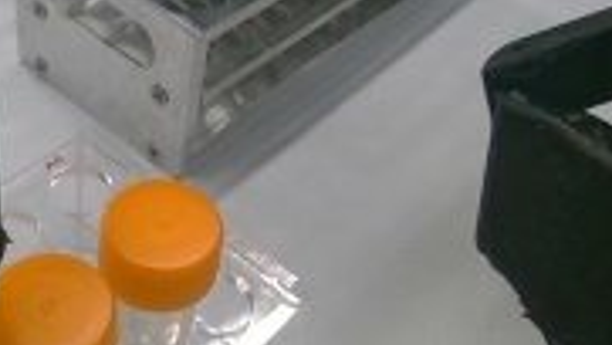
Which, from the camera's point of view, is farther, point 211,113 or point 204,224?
point 211,113

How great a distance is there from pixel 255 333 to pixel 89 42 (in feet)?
0.516

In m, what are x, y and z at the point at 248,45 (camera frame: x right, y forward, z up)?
(-0.023, 0.281, 0.049)

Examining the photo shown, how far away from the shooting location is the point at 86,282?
0.109m

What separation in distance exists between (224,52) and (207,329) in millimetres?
133

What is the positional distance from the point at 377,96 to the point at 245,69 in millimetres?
91

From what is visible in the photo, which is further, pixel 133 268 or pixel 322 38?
pixel 322 38

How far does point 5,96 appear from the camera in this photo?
303 millimetres

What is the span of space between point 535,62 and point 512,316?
0.120 metres

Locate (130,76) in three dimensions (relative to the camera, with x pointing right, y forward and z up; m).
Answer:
(-0.067, 0.274, 0.037)

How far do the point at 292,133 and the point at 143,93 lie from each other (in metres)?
0.076

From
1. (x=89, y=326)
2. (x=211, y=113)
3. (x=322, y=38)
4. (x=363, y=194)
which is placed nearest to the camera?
(x=89, y=326)

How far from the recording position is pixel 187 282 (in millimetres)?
120

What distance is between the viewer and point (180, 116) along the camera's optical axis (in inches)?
10.59

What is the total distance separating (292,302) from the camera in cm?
17.9

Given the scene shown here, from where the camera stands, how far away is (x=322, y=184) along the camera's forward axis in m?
0.307

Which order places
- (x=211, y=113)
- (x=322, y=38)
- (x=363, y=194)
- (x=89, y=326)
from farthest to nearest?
(x=322, y=38) > (x=363, y=194) > (x=211, y=113) > (x=89, y=326)

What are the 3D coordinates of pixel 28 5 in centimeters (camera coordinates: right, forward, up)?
(-11.6, 29.2, 7.1)

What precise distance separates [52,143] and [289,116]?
0.105m

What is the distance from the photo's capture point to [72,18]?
279 millimetres

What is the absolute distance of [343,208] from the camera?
0.301m

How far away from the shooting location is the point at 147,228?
0.392ft
